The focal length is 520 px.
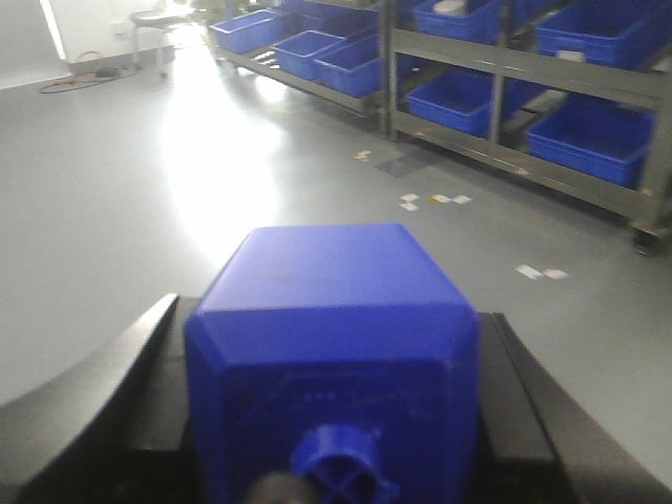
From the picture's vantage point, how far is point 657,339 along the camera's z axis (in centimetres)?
143.1

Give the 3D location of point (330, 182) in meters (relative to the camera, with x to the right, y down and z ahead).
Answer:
(0.035, -0.223, 2.453)

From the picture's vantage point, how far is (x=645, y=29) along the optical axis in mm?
1673

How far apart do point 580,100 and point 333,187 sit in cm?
109.5

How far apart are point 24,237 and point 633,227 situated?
7.792ft

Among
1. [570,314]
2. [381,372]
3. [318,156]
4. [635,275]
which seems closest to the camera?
[381,372]

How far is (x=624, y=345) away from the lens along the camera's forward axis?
142.3 centimetres

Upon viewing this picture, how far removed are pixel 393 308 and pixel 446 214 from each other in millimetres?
2086

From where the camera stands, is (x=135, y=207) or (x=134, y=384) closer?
(x=134, y=384)

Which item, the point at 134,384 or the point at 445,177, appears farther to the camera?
the point at 445,177

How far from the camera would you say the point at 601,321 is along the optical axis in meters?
1.511

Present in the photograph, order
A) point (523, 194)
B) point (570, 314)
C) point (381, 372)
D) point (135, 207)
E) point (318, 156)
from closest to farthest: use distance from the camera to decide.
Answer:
1. point (381, 372)
2. point (570, 314)
3. point (523, 194)
4. point (135, 207)
5. point (318, 156)

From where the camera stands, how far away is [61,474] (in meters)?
0.063

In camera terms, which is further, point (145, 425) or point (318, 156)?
point (318, 156)

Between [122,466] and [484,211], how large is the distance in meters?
2.141

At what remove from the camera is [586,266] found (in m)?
1.737

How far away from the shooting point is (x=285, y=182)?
249.3 centimetres

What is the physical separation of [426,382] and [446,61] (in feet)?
7.797

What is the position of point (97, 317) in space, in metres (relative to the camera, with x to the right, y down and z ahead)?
(-0.756, 0.298, 1.732)

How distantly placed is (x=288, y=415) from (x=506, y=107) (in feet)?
7.761

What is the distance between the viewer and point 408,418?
0.236 feet

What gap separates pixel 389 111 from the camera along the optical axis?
273.2 centimetres

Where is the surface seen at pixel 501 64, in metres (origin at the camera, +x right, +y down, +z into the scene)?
(0.707, -0.651, 2.046)
